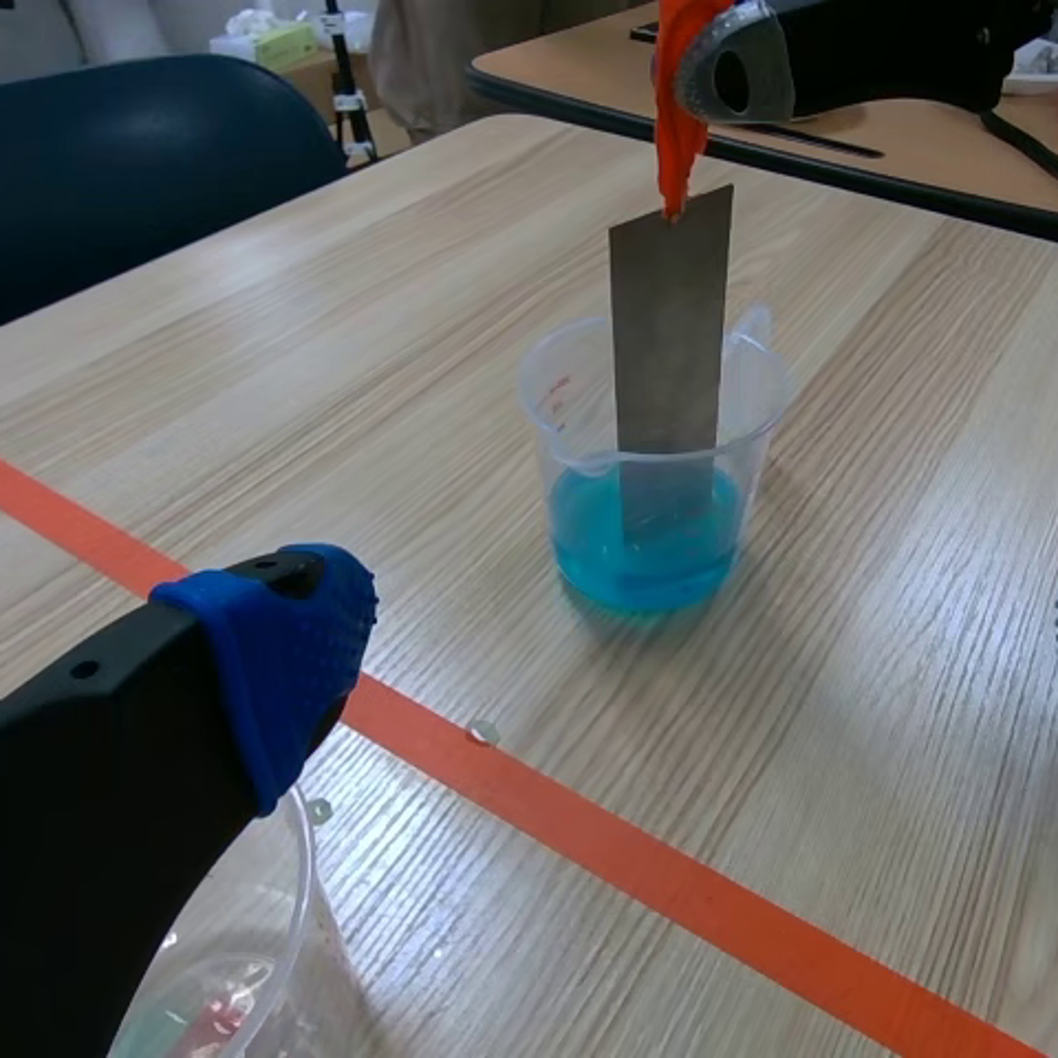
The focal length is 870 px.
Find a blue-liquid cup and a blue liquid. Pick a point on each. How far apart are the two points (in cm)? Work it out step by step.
Blue-liquid cup: at (644, 527), depth ≈ 30.7 cm
Blue liquid: at (677, 560), depth ≈ 32.2 cm
Offset in the image plane ≈ 1.7 cm
Depth offset = 32.2 − 30.7 = 1.5 cm
Total distance = √(offset in the image plane² + depth offset²) = √(1.7² + 1.5²) = 2.3 cm
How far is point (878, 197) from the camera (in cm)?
67.7
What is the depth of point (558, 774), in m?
0.288
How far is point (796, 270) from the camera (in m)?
0.556
